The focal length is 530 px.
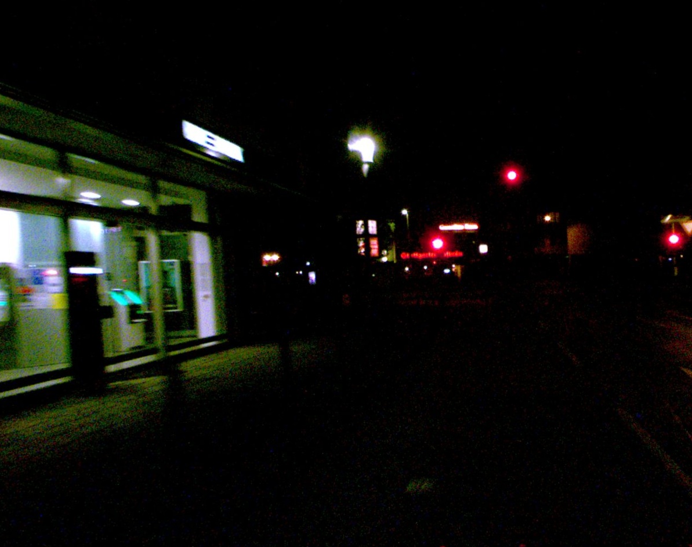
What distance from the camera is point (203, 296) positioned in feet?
42.6

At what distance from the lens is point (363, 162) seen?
38.7ft

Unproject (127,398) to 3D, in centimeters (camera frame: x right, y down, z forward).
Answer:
(-289, 178, 873)

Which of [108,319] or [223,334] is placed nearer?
[108,319]

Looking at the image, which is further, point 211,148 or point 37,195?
point 37,195

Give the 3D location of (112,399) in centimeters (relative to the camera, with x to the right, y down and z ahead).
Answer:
(-306, 178, 866)

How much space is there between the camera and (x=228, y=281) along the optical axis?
13.2m

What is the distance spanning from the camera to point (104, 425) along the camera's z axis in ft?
23.6

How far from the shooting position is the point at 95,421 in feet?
24.4

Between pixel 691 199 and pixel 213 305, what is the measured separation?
4460cm

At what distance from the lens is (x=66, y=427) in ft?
23.8

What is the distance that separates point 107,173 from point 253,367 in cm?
392

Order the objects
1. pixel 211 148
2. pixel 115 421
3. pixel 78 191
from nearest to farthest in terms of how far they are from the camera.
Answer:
pixel 115 421, pixel 211 148, pixel 78 191

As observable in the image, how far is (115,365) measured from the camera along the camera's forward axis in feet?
32.8

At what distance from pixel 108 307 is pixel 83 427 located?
311 centimetres

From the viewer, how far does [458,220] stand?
60.3 m

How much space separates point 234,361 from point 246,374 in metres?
1.77

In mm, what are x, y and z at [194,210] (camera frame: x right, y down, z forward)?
(-3024, -1360, 12961)

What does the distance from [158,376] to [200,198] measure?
427 centimetres

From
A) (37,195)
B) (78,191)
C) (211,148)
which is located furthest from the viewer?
(37,195)

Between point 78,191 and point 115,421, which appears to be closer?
point 115,421

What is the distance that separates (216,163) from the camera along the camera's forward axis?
957 cm

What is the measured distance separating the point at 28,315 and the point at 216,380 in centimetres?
470
